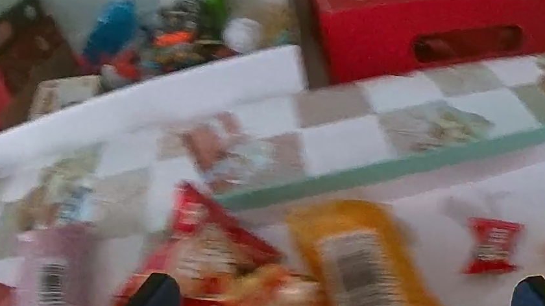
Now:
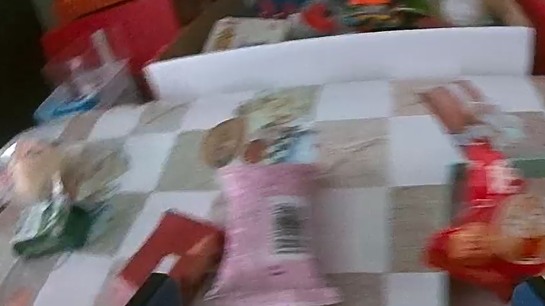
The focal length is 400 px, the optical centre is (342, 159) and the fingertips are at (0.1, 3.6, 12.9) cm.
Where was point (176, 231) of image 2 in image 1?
out of view
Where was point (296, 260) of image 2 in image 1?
out of view
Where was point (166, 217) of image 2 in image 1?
out of view
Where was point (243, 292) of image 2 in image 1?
out of view
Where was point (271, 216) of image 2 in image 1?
[39, 275]
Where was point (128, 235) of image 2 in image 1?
out of view
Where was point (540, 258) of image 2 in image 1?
[225, 295]
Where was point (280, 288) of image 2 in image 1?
out of view
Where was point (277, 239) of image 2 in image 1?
[42, 294]
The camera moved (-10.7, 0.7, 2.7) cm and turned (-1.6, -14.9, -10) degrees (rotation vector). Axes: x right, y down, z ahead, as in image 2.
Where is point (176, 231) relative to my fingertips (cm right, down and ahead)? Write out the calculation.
In image 1: out of view, so can't triangulate
Estimated depth ≈ 22.2 cm
Right of the camera ≈ -9.9 cm
Down from the camera ≈ 4.3 cm
From the fingertips = (right, down, depth) - fingertips = (-9.9, 4.3, 22.2) - (0.1, 3.6, 12.9) = (-10.0, 0.7, 9.3) cm
Between the fingers? no
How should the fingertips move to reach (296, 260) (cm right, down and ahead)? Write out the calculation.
In image 1: out of view, so can't triangulate
Estimated depth ≈ 19.0 cm
Right of the camera ≈ -2.3 cm
Down from the camera ≈ 4.9 cm
From the fingertips = (right, down, depth) - fingertips = (-2.3, 4.9, 19.0) - (0.1, 3.6, 12.9) = (-2.4, 1.3, 6.1) cm
Between the fingers? no
